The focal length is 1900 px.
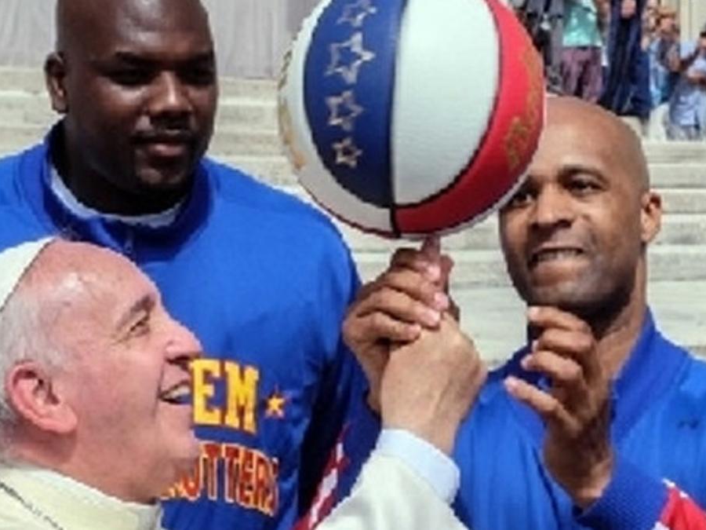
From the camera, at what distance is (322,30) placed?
255 centimetres

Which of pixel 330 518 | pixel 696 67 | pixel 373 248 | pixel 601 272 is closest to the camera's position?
pixel 330 518

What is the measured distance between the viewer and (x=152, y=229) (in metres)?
3.02

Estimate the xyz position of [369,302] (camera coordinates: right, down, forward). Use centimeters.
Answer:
(2, 5, 241)

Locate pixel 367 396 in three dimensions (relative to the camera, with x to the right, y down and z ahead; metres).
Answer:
(0.02, 0.19, 2.77)

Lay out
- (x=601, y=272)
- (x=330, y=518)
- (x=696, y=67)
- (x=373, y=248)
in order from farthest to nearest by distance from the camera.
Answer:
(x=696, y=67)
(x=373, y=248)
(x=601, y=272)
(x=330, y=518)

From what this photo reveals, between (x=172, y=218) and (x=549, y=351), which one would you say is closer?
(x=549, y=351)

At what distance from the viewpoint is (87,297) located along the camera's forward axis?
223 cm

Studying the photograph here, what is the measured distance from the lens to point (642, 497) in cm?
246

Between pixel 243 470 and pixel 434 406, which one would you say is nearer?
pixel 434 406

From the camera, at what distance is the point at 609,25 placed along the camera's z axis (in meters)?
15.3

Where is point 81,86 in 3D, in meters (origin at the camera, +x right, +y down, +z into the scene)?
(-0.43, -0.28, 3.00)

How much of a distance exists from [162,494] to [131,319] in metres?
0.21

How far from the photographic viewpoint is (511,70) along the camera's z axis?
250cm

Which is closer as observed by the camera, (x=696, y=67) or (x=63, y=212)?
(x=63, y=212)

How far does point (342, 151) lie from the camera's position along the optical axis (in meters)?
2.49

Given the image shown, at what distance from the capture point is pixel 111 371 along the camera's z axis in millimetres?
2192

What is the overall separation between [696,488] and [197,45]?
1.03m

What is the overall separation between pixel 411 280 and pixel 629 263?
52 centimetres

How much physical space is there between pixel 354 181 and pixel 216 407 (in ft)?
1.97

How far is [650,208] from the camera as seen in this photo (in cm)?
289

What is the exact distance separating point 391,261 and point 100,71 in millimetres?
697

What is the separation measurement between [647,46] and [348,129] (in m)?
14.0
